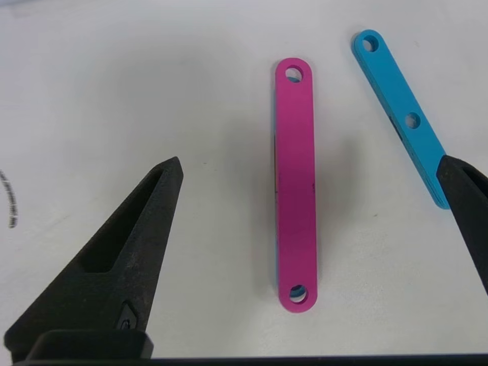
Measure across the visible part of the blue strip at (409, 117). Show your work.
Real size ≈ 1.9 cm
Edges: (394, 126), (422, 111)
Size in pixels = sqrt((422 - 394)^2 + (126 - 111)^2) = 32 px
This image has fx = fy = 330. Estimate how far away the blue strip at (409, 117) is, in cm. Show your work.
Depth = focal length * real size / size in pixels = 330 * 1.9 / 32 = 19.6 cm
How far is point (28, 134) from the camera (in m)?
0.152
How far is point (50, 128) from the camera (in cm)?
15.5
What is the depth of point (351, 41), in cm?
19.6
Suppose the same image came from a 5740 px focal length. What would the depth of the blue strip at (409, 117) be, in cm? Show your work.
Depth = focal length * real size / size in pixels = 5740 * 1.9 / 32 = 340.8 cm
